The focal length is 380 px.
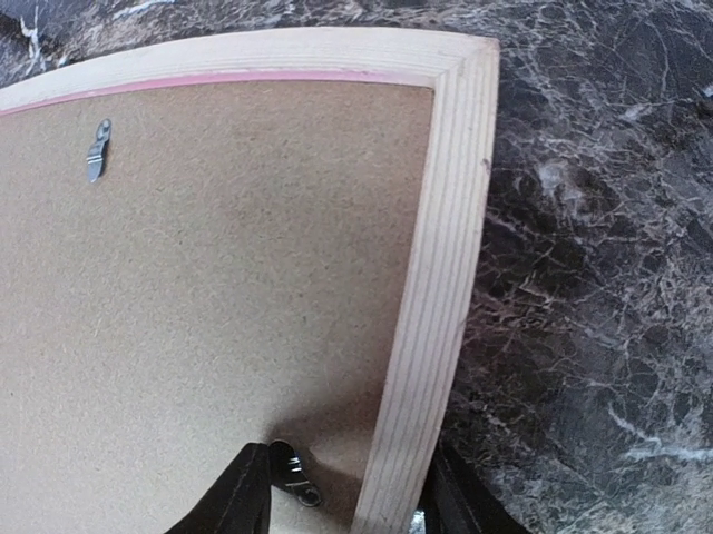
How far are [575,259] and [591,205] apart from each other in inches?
0.62

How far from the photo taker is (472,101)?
0.09 meters

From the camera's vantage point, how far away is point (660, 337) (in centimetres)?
8.2

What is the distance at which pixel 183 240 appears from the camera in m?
0.11

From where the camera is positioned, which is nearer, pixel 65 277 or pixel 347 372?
pixel 347 372

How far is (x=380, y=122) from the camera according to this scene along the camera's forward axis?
0.10m

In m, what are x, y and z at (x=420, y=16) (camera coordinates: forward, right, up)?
(0.100, 0.023, 0.078)

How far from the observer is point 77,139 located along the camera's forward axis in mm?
123

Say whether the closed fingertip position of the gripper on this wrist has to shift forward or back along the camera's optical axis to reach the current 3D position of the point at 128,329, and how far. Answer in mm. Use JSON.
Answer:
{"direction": "forward", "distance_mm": 19}

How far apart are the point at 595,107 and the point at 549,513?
121mm

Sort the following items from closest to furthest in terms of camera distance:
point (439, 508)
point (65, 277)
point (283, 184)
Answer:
point (439, 508)
point (283, 184)
point (65, 277)

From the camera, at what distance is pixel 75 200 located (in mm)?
122

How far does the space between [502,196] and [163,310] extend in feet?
0.34

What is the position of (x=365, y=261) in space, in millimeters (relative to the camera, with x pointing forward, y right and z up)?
(96, 5, 1)

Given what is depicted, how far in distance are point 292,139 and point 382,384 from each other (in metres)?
0.07

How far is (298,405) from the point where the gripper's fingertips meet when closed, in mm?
21

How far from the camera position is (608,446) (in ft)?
0.28

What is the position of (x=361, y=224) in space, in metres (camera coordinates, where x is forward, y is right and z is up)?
(0.097, 0.004, 0.011)

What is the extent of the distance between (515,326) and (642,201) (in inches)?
2.06

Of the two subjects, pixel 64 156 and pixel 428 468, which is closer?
pixel 428 468

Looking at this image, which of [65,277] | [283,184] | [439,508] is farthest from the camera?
[65,277]

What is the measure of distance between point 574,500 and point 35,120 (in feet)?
0.88

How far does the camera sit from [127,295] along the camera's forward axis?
114 mm

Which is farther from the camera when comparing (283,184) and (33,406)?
(33,406)

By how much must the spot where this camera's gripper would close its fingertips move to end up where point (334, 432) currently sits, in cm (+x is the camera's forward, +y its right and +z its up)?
(0.3, -0.4, 0.7)

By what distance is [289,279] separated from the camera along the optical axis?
10.1cm

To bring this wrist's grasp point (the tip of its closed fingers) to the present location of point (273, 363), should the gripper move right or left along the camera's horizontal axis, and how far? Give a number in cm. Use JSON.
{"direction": "left", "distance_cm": 2.0}
